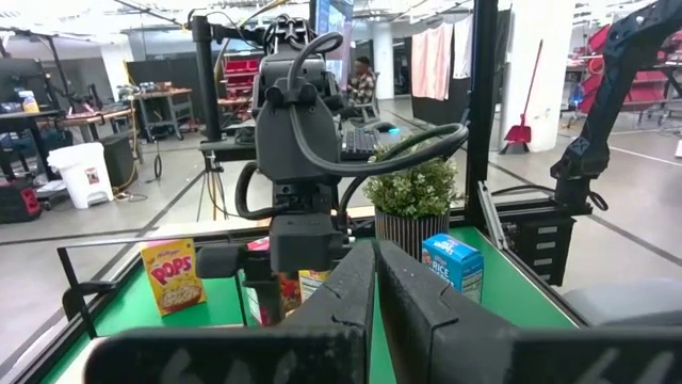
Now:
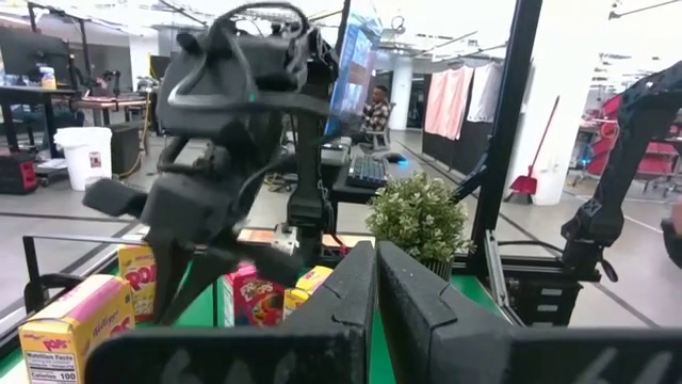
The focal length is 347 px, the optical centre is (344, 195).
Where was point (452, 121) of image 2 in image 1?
[438, 81]
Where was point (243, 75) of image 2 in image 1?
moved
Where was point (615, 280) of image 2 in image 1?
[605, 208]
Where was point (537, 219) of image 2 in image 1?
[535, 165]
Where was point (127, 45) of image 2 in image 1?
[99, 55]
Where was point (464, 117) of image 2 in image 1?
[450, 76]
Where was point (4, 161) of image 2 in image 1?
[5, 191]
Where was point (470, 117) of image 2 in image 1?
[456, 75]
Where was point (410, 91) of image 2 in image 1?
[393, 57]
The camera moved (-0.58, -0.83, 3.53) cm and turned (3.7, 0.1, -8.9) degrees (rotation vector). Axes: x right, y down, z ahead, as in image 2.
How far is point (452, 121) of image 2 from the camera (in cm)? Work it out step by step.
Same point in image 1: (438, 81)
Lens distortion: small
With the camera's turn undone = (438, 81) rotated by (-3.7, -0.1, 8.9) degrees = (450, 121)
Disparity in x = 450 - 452 = -2 px, too small to triangulate
Depth ≈ 477.9 cm
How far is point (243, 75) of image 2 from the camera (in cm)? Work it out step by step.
Same point in image 1: it moved, so can't triangulate
Depth ≈ 23.0 cm
